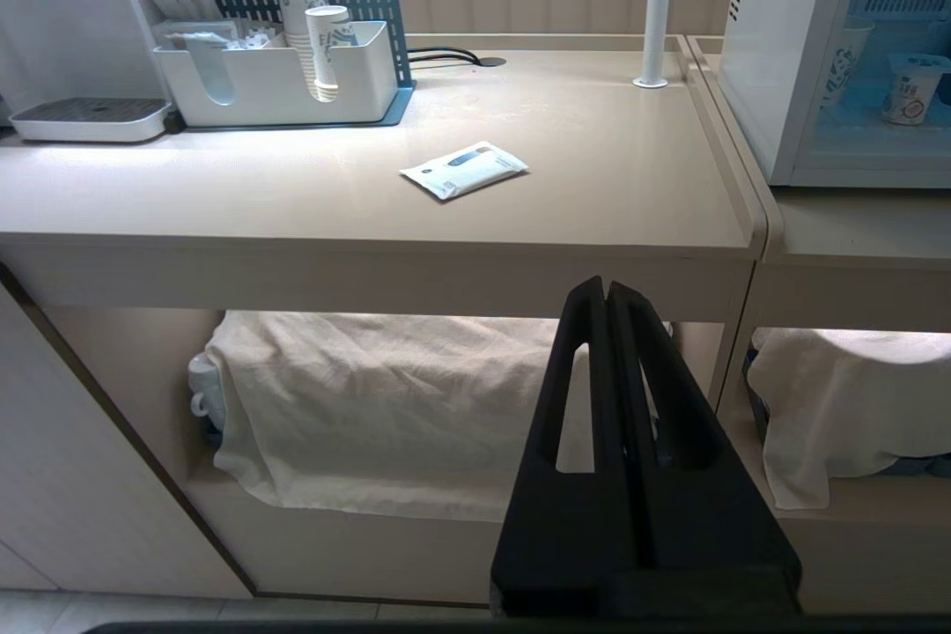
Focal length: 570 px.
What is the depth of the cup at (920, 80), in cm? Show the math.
True size ≈ 7.4 cm
Opposite edges: (915, 125), (924, 54)
Size in the image = √((924 - 915)² + (125 - 54)²) = 72 px
Distance = focal length · true size / size in the image = 570 · 7.4 / 72 = 58.6 cm
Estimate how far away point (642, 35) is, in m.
1.056
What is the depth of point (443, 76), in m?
0.966
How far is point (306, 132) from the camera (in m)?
0.781
